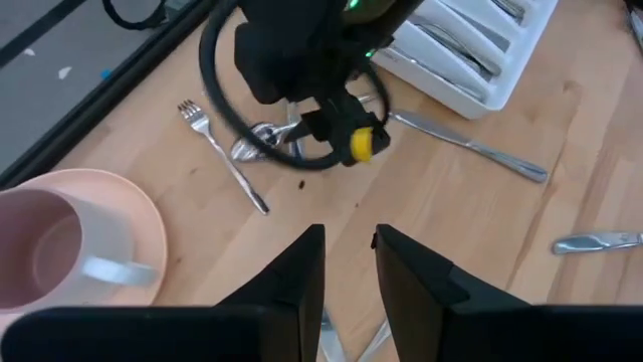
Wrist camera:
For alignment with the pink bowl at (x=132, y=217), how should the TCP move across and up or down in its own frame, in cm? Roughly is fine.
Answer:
left: 21, down: 9
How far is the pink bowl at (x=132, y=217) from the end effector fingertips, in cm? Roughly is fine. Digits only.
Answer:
31
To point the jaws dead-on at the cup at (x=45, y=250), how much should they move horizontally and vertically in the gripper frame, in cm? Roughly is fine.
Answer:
left: 28, down: 11
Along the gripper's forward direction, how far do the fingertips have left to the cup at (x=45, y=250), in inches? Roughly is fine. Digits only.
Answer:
7
